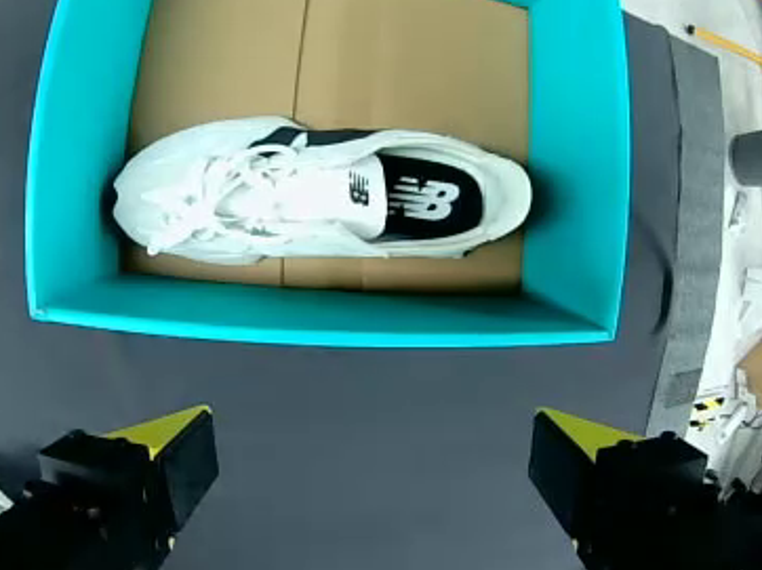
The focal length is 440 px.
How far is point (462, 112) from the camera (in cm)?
36.6
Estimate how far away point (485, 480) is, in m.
0.412
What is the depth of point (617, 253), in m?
0.257
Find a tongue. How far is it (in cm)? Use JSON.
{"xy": [316, 194], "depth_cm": 26.5}
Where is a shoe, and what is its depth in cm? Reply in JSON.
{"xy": [238, 190], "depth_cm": 26.5}
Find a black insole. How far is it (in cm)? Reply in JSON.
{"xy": [434, 200], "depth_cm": 31.8}
